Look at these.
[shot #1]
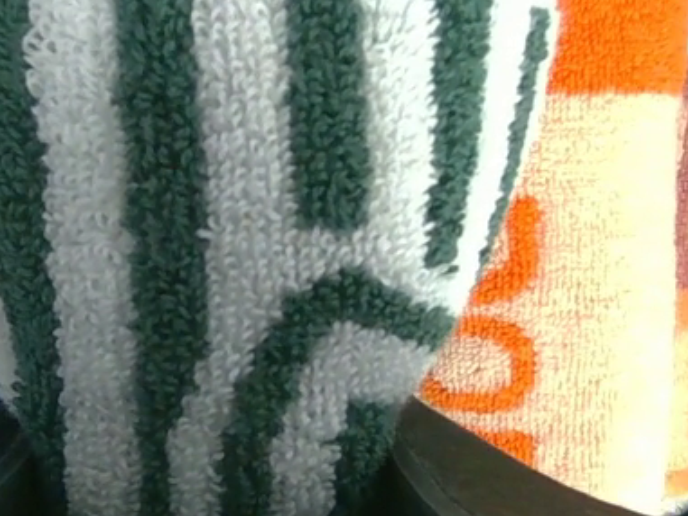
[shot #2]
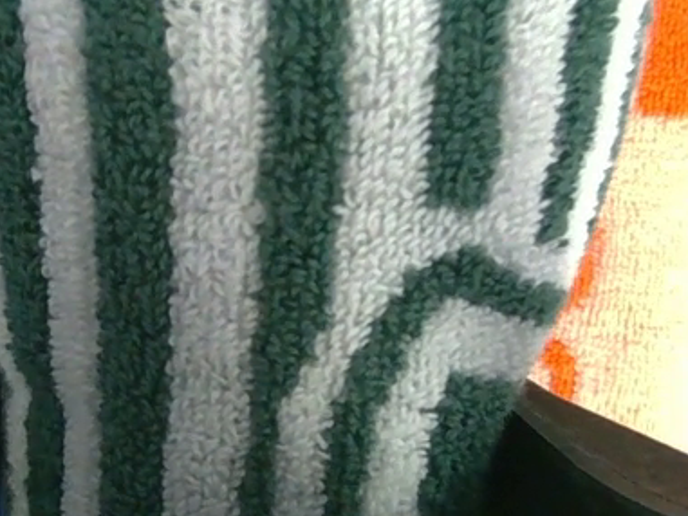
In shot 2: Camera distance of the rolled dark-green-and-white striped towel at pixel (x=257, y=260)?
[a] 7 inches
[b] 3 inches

b

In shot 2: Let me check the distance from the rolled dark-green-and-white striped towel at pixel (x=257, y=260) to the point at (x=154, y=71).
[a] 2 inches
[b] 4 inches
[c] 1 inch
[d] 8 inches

c

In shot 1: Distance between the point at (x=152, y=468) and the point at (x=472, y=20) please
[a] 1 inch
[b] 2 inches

b

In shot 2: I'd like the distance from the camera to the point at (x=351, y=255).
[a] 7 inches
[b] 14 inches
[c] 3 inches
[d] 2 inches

c

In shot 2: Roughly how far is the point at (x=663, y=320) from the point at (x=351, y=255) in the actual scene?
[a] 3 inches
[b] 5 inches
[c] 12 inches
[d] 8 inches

b

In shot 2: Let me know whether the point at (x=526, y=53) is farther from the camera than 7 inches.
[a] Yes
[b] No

b

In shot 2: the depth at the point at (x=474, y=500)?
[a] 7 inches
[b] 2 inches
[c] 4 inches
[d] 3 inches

c

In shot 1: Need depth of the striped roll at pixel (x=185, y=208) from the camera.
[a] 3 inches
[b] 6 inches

a

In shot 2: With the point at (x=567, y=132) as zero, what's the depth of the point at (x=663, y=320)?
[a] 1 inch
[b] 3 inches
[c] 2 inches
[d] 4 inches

d

